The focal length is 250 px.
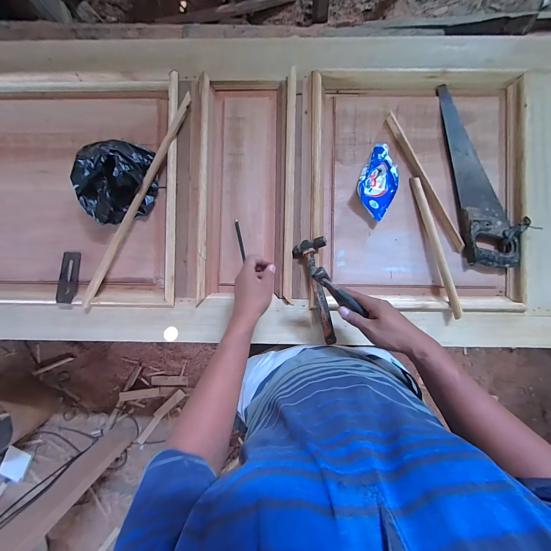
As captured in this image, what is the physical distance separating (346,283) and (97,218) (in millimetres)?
615

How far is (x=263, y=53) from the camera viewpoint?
65.0cm

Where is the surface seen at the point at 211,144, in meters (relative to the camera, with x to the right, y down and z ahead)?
(-0.164, -0.336, 0.650)

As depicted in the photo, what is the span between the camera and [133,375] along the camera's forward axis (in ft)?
4.834

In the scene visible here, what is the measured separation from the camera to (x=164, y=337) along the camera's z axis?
0.645 metres

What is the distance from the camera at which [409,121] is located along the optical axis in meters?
0.646

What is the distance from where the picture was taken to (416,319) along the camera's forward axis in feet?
2.075

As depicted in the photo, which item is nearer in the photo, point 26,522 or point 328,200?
point 328,200

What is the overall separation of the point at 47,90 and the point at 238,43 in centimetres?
51.0

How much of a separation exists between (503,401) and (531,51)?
163.1 centimetres

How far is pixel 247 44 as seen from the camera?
25.16 inches

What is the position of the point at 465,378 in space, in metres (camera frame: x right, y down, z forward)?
(0.286, 0.155, 0.382)

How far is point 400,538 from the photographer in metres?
0.178

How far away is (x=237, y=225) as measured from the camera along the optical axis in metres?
0.648

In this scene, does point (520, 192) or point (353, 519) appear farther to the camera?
point (520, 192)

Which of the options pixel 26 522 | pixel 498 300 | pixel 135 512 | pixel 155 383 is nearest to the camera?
pixel 135 512

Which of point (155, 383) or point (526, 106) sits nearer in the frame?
point (526, 106)

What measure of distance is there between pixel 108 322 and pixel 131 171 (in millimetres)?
379

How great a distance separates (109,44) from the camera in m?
0.616

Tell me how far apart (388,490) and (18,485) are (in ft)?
7.824

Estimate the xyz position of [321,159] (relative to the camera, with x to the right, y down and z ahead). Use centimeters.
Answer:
(11.9, -29.9, 65.3)

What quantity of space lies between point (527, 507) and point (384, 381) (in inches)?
7.70

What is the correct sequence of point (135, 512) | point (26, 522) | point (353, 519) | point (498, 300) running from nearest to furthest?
point (353, 519)
point (135, 512)
point (498, 300)
point (26, 522)
